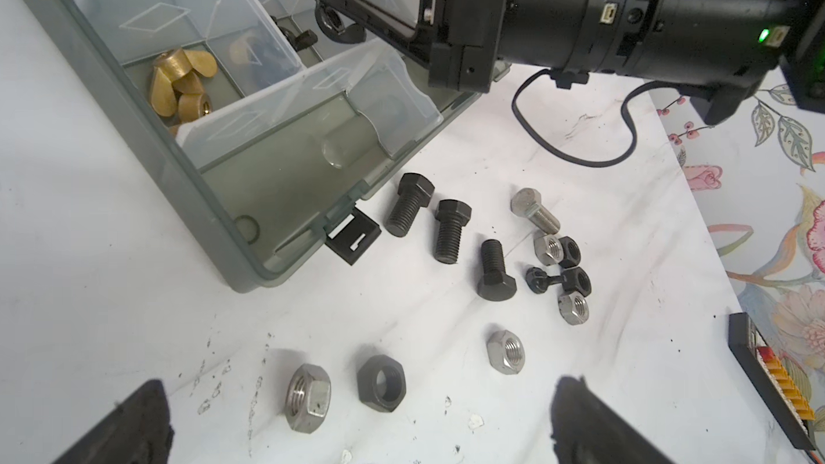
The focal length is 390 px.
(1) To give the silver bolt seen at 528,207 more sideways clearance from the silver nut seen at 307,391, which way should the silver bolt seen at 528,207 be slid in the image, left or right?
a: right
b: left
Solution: a
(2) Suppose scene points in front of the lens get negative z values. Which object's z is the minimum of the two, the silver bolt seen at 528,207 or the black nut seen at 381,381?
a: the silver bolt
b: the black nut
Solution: a
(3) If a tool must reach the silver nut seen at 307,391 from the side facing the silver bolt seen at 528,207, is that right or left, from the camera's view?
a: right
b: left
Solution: a
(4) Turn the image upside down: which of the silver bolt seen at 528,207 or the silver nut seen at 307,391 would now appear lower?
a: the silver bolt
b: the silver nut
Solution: a
